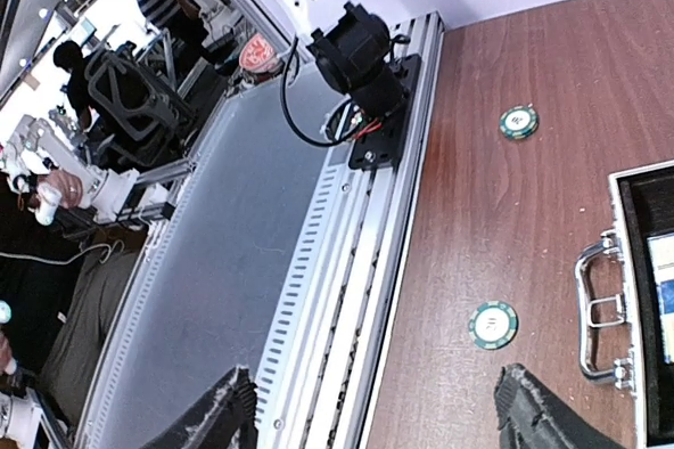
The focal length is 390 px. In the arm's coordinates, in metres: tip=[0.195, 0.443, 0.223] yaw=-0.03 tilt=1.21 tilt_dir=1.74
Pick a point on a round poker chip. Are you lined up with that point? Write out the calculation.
Round poker chip: at (494, 321)
Where the gripper would land if lowered vertically: (510, 429)
Offset right in the picture ≈ 0.000 m
Offset up in the picture ≈ 0.086 m
Picture right, in the arm's axes = (cos(yaw), sin(yaw)) = (cos(-0.03), sin(-0.03)) = (1.000, -0.030)
Picture up, in the arm's axes = (-sin(yaw), cos(yaw)) = (0.030, 1.000)
Move = offset right * picture right + offset up * picture up = 0.000 * (1.000, -0.030) + 0.086 * (0.030, 1.000) = (0.003, 0.086) m
Goal = tip + move = (0.195, 0.443) + (0.003, 0.086) = (0.198, 0.529) m
Length of the move = sqrt(0.003^2 + 0.086^2) = 0.086 m
Lined up (within 0.02 m)? 0.086 >= 0.02, so no
